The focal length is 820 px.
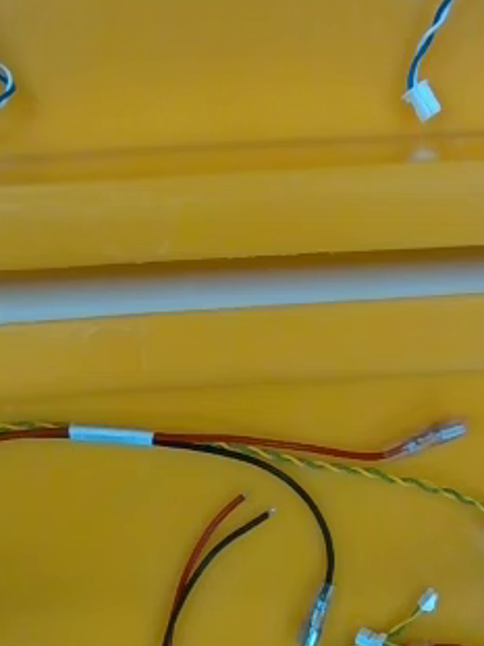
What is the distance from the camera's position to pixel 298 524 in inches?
9.05

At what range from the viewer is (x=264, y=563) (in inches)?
9.15

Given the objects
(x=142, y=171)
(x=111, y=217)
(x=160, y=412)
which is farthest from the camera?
(x=160, y=412)

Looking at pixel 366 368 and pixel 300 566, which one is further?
pixel 300 566

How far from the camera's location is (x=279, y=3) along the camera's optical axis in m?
0.204

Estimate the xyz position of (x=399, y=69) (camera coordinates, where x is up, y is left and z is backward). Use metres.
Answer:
(0.060, -0.038, -0.208)

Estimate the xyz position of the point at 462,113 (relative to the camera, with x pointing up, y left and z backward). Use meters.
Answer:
(0.051, -0.054, -0.210)

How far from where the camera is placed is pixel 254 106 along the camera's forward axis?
0.209 m

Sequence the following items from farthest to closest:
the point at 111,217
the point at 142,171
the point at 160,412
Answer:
the point at 160,412 → the point at 142,171 → the point at 111,217

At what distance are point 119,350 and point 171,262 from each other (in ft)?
0.069

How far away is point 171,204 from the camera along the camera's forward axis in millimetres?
150

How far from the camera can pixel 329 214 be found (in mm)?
151

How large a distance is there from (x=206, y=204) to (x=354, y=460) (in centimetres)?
10.4

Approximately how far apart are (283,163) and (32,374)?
0.086 m

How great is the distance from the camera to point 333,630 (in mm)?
237

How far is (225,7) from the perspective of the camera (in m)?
0.204

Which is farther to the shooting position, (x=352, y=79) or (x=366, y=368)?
(x=352, y=79)

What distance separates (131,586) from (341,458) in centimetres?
7.2

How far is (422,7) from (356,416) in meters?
0.102

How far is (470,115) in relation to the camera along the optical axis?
210 mm

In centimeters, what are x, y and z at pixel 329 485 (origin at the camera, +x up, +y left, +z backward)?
(-4.6, -2.5, -22.8)

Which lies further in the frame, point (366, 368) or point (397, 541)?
point (397, 541)

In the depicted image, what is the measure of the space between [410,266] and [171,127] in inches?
2.97
